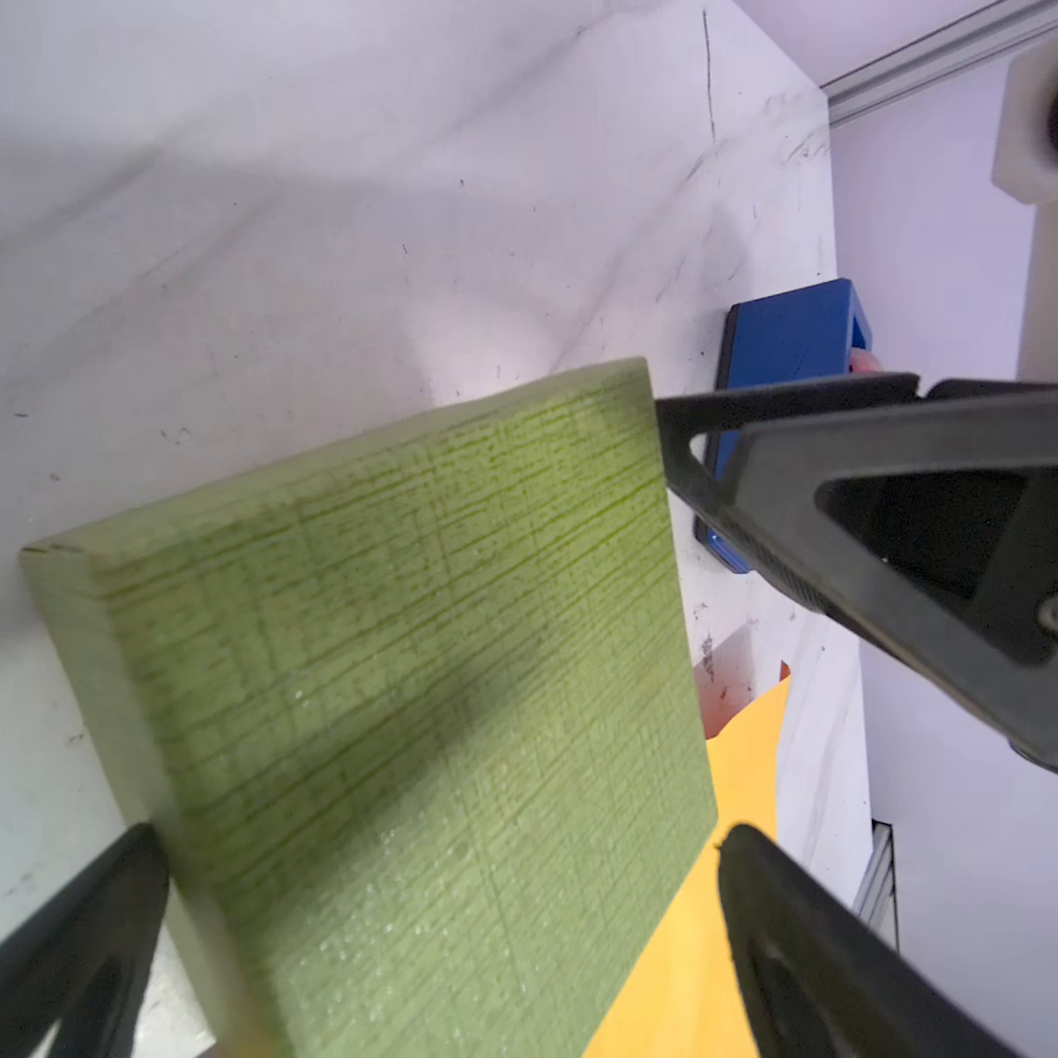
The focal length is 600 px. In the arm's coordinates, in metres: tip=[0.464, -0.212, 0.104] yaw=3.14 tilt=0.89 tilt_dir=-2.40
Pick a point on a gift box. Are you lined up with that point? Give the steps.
Gift box: pixel (396, 685)
Where the gripper would land if lowered straight down: (426, 846)
Gap right in the image ~ -0.008 m
Gap up in the image ~ 0.026 m
Image right, in the arm's axes = (cos(yaw), sin(yaw)) = (cos(3.14), sin(3.14)) = (-1.000, 0.002)
Image up, in the arm's axes = (-sin(yaw), cos(yaw)) = (-0.002, -1.000)
Move = gap right * image right + gap up * image up = -0.008 * (-1.000, 0.002) + 0.026 * (-0.002, -1.000) = (0.008, -0.026) m
New position = tip + move = (0.464, -0.212) + (0.008, -0.026) = (0.472, -0.238) m
Distance to move = sqrt(0.008**2 + (-0.026)**2) = 0.027 m
Lined up (within 0.02 m)? 0.027 >= 0.02, so no
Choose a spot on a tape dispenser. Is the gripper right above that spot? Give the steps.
Tape dispenser: pixel (784, 337)
Where the gripper would land if lowered straight down: (426, 846)
Gap right in the image ~ 0.306 m
Gap up in the image ~ 0.172 m
Image right, in the arm's axes = (cos(yaw), sin(yaw)) = (cos(3.14), sin(3.14)) = (-1.000, 0.002)
Image up, in the arm's axes = (-sin(yaw), cos(yaw)) = (-0.002, -1.000)
Move = gap right * image right + gap up * image up = 0.306 * (-1.000, 0.002) + 0.172 * (-0.002, -1.000) = (-0.306, -0.171) m
New position = tip + move = (0.464, -0.212) + (-0.306, -0.171) = (0.158, -0.383) m
Distance to move = sqrt((-0.306)**2 + (-0.171)**2) = 0.351 m
Lined up (within 0.02 m)? 0.351 >= 0.02, so no
